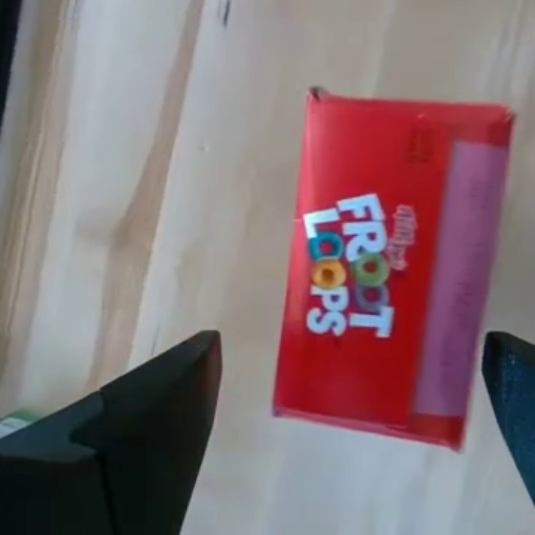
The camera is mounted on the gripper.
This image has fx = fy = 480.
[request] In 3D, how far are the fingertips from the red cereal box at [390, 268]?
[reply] 0.024 m.
